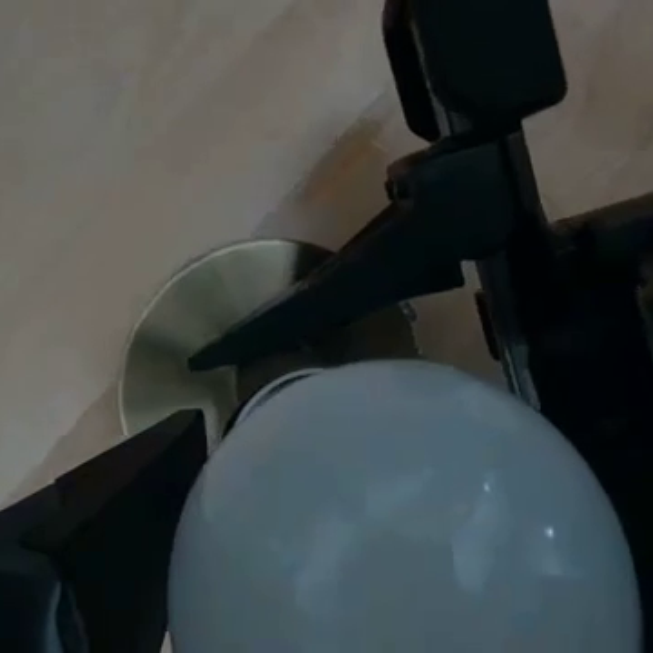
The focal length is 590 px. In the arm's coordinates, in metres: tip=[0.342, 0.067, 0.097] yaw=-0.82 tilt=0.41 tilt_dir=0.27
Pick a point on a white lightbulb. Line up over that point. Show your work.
White lightbulb: pixel (399, 525)
Spot straight below the gripper: (370, 428)
Error right in the picture ≈ -0.011 m (measured parallel to the ground, though from here the point appears right of the landing spot)
Error up in the picture ≈ -0.002 m
Picture right, in the arm's axes = (cos(yaw), sin(yaw)) = (cos(-0.82), sin(-0.82)) = (0.682, -0.731)
Picture up, in the arm's axes = (-sin(yaw), cos(yaw)) = (0.731, 0.682)
Move = error right × picture right + error up × picture up = -0.011 × (0.682, -0.731) + (-0.002) × (0.731, 0.682) = (-0.009, 0.007) m
Goal = tip + move = (0.342, 0.067) + (-0.009, 0.007) = (0.333, 0.074) m
Distance to move = √((-0.009)² + 0.007²) = 0.011 m
Lined up before the move (within 0.02 m)? 0.011 < 0.02, so yes
